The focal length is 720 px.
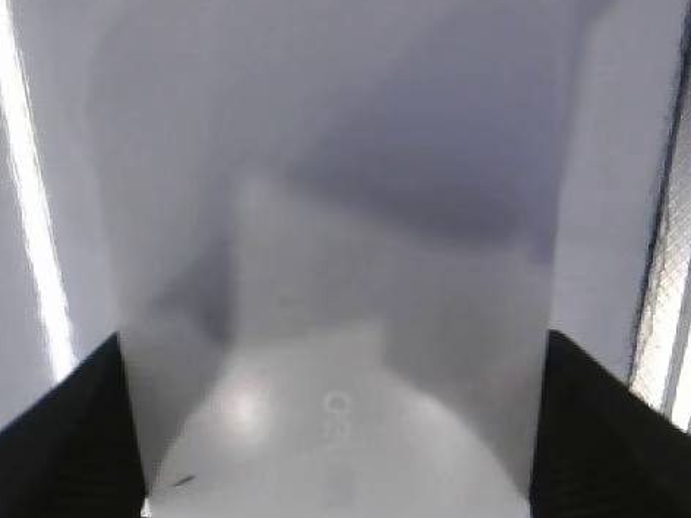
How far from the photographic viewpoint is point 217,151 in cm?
9.4

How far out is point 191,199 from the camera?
9.6cm

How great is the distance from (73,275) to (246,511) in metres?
0.129

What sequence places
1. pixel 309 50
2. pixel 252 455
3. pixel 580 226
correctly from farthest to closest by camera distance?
pixel 580 226 → pixel 252 455 → pixel 309 50

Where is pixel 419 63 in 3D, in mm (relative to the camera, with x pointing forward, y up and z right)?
(91, 25, 9)

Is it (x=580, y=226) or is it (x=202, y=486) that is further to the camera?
(x=580, y=226)

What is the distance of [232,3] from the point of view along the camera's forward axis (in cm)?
8.8

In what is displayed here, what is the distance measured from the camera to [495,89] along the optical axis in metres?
0.093

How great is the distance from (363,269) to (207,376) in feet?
0.091

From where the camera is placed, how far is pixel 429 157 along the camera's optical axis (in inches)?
3.73

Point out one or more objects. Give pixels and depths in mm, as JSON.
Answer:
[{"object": "eraser", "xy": [341, 337], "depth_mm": 103}]

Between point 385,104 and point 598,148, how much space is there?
0.104 metres

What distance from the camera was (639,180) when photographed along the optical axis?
0.181 m

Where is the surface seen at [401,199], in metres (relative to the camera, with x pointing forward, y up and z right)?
(0.096, 0.008, 0.008)

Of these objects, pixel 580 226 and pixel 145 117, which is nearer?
pixel 145 117

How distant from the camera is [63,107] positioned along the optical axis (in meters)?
0.196

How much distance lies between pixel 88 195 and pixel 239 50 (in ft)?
0.436

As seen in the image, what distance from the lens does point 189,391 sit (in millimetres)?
106
